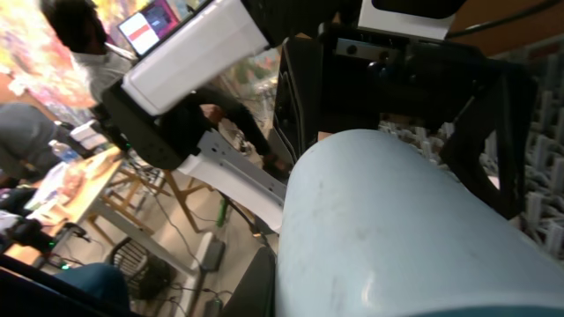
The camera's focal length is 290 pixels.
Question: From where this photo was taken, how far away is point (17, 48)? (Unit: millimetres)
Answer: I'd say 2527 millimetres.

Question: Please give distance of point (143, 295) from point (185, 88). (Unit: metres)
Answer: The distance is about 1.873 metres.

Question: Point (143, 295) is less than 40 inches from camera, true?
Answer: Nope.

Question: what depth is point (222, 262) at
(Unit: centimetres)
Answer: 176.7 centimetres, roughly.

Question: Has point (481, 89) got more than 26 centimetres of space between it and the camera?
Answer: Nope.

